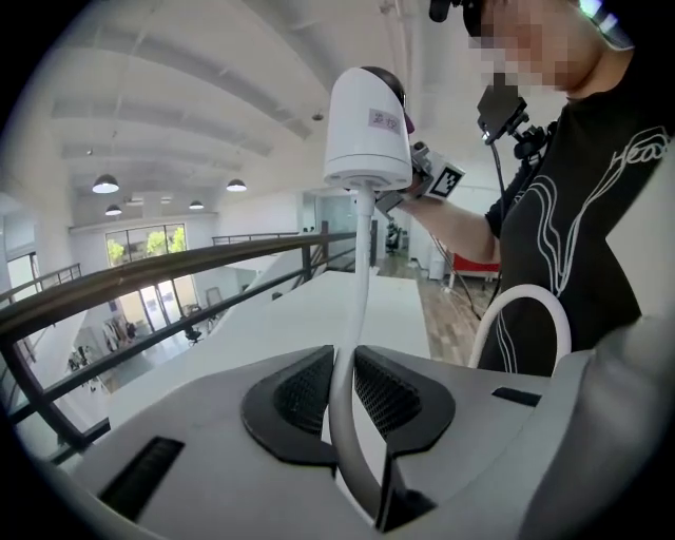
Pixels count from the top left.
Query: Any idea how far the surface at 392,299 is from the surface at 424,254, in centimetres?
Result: 405
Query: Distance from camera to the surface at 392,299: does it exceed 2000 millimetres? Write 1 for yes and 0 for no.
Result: 0
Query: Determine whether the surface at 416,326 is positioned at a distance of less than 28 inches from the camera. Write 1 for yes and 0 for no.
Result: 1
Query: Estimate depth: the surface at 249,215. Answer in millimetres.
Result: 5628
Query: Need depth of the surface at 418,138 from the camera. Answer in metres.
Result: 3.06
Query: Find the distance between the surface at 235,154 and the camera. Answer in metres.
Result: 3.93
